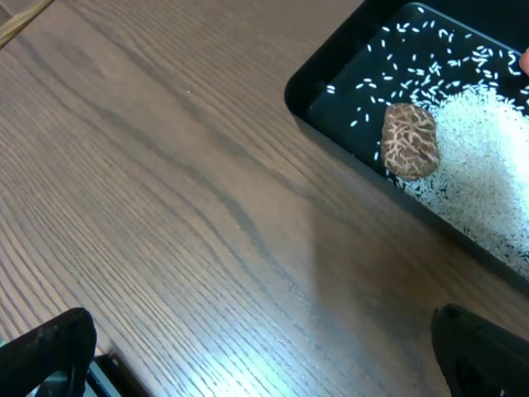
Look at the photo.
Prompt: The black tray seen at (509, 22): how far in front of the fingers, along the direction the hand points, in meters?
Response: Looks like 0.249 meters.

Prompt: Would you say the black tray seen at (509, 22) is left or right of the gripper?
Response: My answer: right.

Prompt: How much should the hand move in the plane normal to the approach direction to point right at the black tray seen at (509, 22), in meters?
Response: Shift 0.198 meters right and 0.074 meters up.

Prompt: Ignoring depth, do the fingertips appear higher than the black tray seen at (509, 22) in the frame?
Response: No.

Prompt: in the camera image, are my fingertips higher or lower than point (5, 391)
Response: The fingertips are higher in the camera image.

